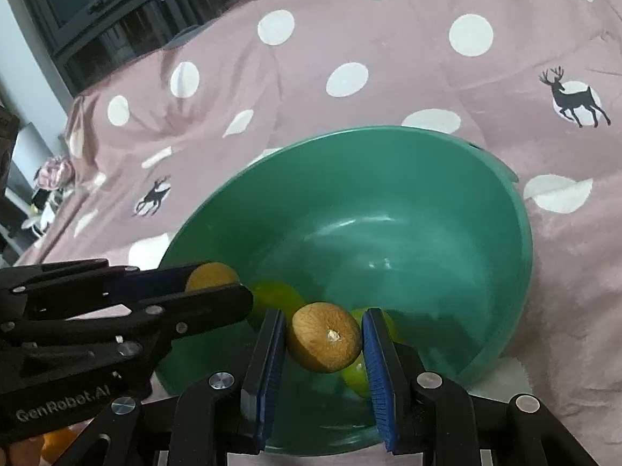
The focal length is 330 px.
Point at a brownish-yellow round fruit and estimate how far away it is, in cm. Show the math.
Pixel: (324, 339)
Opposite edges: (315, 372), (335, 305)
Apparent size = sqrt((335 - 315)^2 + (372 - 305)^2) = 70 px
True size ≈ 2.5 cm
Distance = focal length * true size / apparent size = 330 * 2.5 / 70 = 11.8 cm
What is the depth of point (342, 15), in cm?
46.6
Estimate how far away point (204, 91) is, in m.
0.557
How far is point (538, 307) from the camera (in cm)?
16.8
